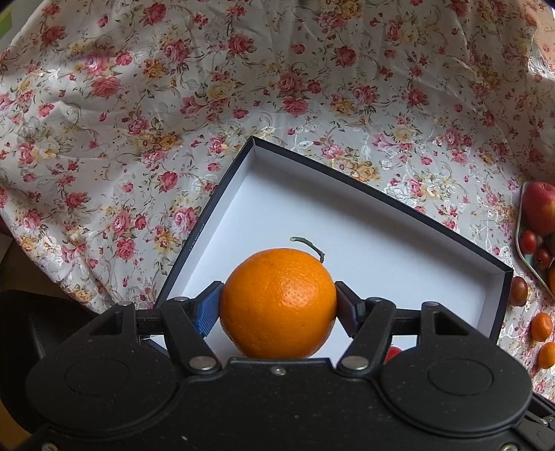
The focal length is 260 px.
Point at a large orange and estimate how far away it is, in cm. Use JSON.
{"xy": [278, 303], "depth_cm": 10.9}
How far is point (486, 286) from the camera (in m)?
0.227
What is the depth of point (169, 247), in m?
0.244
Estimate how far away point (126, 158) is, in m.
0.260
